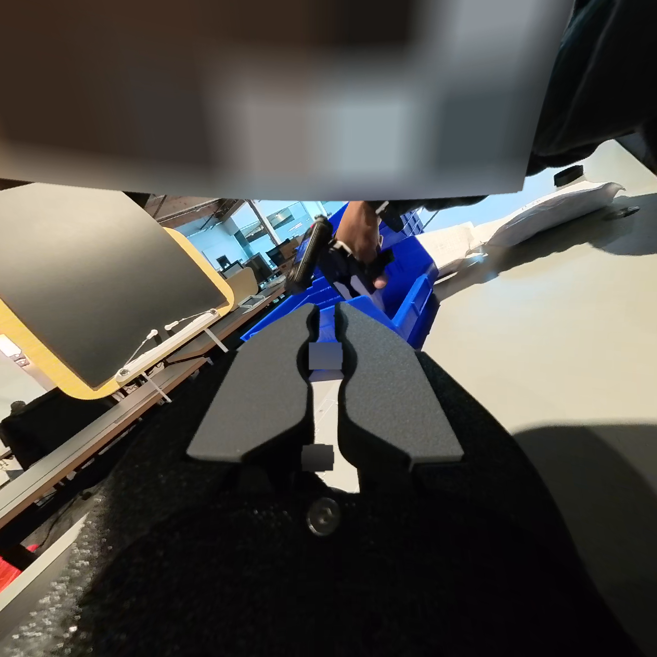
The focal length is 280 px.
Please identify which of the spot at x=528, y=296 and the spot at x=63, y=398 is nearest the camera. Answer: spot at x=528, y=296
I want to know how far the spot at x=195, y=294 is from the spot at x=458, y=456. In centimeters, please. Roughly is fine. Answer: 62
Farther one, the spot at x=458, y=456 or the spot at x=645, y=572? Answer: spot at x=645, y=572
Find the distance between the spot at x=195, y=294 and the camera. In centimeters, please. Roughly is fine. Answer: 59
i need the depth for the spot at x=55, y=586
In centimeters, please. Roughly is fine. Answer: 33
